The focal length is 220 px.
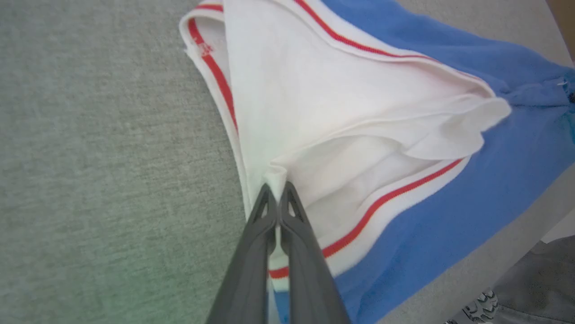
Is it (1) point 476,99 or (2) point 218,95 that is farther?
(1) point 476,99

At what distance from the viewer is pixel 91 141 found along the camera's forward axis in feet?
0.278

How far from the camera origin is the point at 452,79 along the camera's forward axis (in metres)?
0.142

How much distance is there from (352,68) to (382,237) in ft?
0.308

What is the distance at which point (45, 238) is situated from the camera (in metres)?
0.077

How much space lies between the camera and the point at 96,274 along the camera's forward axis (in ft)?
0.267

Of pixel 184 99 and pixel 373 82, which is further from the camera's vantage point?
pixel 373 82

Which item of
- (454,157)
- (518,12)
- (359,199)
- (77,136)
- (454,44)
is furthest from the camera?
(518,12)

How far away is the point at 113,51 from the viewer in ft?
0.302

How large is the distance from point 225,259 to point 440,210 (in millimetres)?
136

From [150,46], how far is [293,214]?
0.096 meters

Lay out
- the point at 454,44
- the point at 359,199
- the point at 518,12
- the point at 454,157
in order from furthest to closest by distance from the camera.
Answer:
the point at 518,12 → the point at 454,44 → the point at 454,157 → the point at 359,199

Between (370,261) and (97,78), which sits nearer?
(97,78)

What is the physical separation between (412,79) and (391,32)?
0.033 m

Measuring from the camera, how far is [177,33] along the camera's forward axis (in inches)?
4.03

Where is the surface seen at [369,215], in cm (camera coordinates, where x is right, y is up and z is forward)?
(4.4, -3.1, 11.5)

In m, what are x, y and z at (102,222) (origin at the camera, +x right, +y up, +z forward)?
(-0.071, -0.026, 0.083)

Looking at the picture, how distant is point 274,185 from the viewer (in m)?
0.089

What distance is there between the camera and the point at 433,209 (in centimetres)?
13.8

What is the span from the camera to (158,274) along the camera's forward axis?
0.289 ft

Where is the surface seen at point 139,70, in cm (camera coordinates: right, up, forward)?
(-6.3, 3.7, 9.4)

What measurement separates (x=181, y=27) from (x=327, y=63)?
0.242 feet

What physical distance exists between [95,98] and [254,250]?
0.289ft
